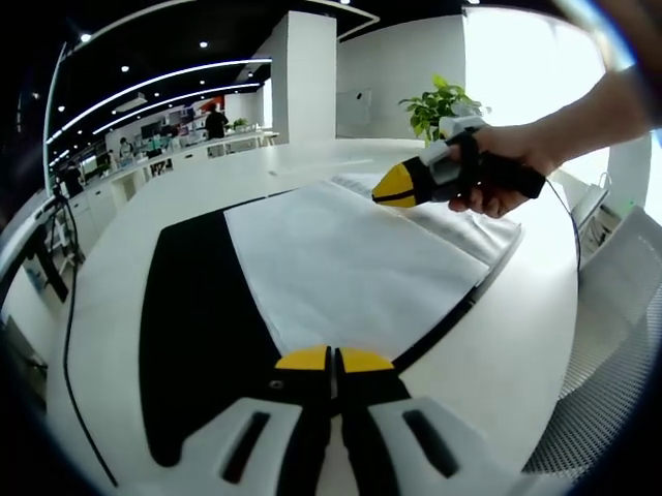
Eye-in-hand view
Work out whether the surface at 440,211 or the surface at 348,146 is the more distant one. -> The surface at 348,146.
Looking at this photo, what's the depth of the surface at 477,391? Report lengths in centimetres. -> 8.8 cm.
what is distance between the surface at 306,136 and the surface at 477,391
Report lengths in centimetres. -> 303.8 cm.
the surface at 199,175 vs the surface at 306,136, which is further away -> The surface at 306,136.
Does the surface at 322,292 appear closer to the camera than the surface at 473,113 in this picture? -> Yes.
Distance between the surface at 440,211 and the surface at 322,292 please
Report lengths in centimetres. -> 20.4 cm.
